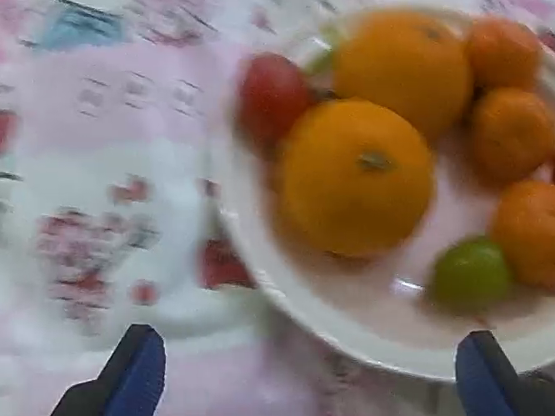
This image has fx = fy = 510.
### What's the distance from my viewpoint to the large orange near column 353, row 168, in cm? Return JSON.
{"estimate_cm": 18.1}

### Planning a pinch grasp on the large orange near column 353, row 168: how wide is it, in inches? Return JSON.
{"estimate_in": 2.4}

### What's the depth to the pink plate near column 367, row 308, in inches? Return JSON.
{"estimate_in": 7.9}

